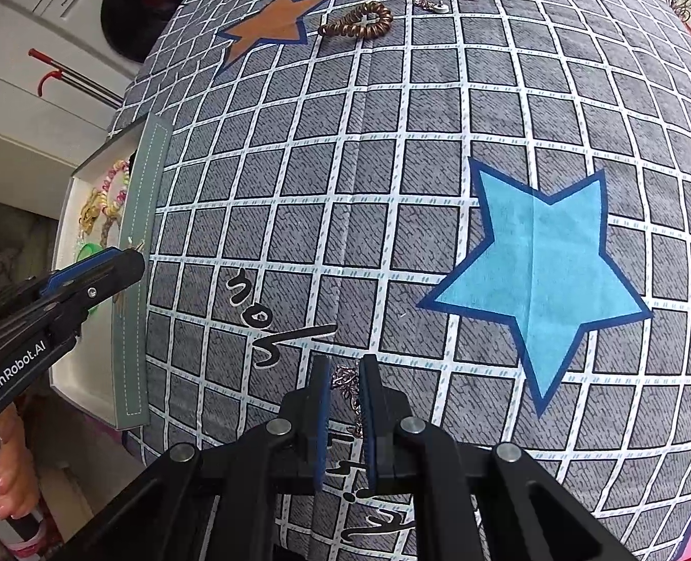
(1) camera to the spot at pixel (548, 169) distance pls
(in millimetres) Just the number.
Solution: 146
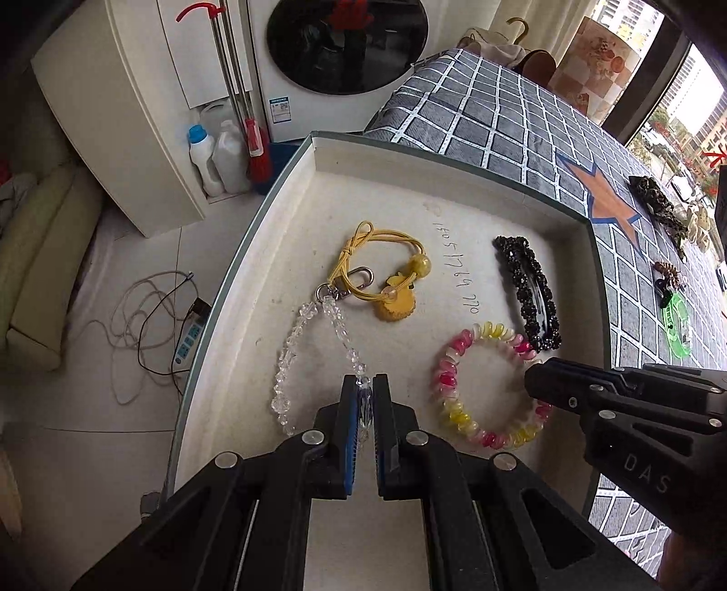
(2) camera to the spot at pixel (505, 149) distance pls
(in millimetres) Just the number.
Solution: 221
